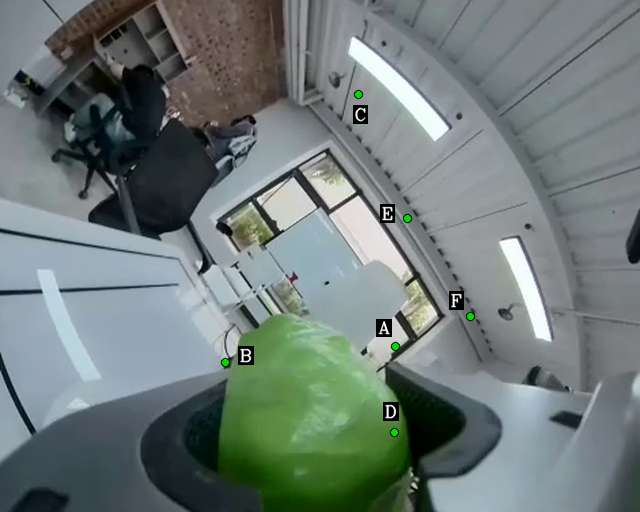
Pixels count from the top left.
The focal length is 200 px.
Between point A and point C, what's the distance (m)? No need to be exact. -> 3.7 m
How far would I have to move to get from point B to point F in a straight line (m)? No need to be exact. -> 3.8 m
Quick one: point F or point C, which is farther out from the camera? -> point F
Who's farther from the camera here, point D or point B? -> point B
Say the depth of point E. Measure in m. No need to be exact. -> 2.9 m
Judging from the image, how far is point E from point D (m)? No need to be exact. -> 3.2 m
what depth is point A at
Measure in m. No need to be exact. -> 3.1 m
